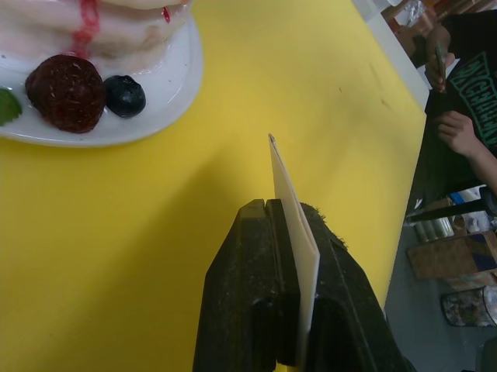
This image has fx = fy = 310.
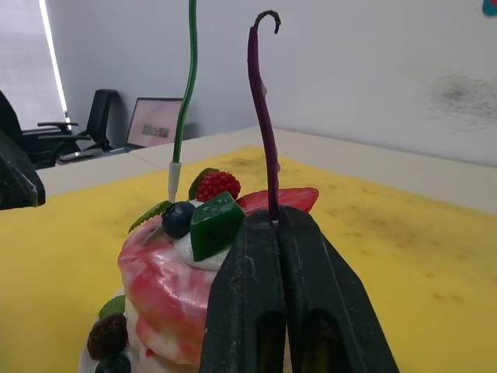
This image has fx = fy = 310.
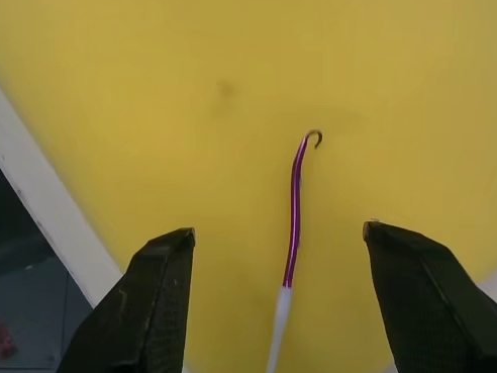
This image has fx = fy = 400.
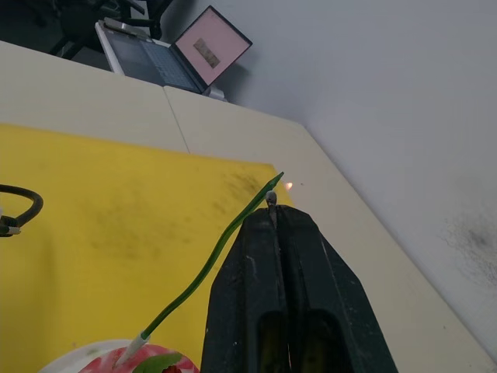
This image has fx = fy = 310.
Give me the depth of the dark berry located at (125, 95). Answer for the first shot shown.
Relative to the camera, the dark berry located at (125, 95) sits at a depth of 9 centimeters.

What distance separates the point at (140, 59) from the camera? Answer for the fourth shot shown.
The camera sees the point at (140, 59) at a depth of 91 centimeters.

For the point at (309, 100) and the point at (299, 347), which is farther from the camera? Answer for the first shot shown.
Comparing the point at (309, 100) with the point at (299, 347), the object at greater depth is the point at (309, 100).

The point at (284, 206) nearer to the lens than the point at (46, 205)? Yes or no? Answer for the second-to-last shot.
Yes.

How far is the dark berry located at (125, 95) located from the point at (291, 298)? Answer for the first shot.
As the crow flies, the dark berry located at (125, 95) to the point at (291, 298) is 7 centimeters.

